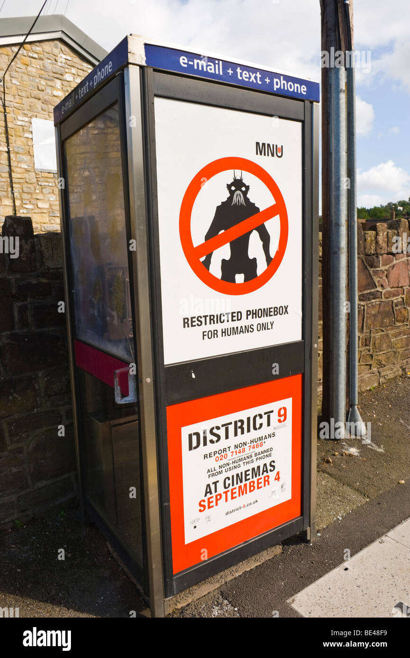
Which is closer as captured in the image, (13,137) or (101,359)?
(101,359)

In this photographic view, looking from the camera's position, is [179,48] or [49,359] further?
[49,359]

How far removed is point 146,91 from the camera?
1943 mm

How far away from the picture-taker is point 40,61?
992 cm

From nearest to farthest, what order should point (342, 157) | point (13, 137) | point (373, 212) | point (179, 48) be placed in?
point (179, 48)
point (342, 157)
point (13, 137)
point (373, 212)

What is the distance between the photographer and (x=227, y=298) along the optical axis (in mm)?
2344

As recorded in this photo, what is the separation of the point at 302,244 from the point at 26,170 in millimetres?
9166

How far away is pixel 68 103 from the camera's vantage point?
261cm

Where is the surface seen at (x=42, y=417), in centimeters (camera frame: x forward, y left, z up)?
(314, 114, -62)

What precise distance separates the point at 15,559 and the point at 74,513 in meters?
0.53

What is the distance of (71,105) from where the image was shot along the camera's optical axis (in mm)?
2572

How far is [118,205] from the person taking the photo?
226 cm

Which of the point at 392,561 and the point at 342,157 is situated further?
the point at 342,157

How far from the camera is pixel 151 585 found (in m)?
2.23

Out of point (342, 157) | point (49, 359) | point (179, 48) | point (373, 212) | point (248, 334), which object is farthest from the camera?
point (373, 212)

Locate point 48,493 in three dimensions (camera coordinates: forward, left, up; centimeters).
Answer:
(321, 112, -118)

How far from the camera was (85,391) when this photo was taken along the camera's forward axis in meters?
2.97

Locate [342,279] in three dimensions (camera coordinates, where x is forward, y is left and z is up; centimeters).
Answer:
(429, -131, 48)

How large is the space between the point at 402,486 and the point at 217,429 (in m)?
2.10

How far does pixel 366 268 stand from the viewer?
5.41 meters

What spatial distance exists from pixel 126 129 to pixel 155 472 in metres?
1.58

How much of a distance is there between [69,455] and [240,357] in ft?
5.43

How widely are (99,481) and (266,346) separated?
1.43 meters
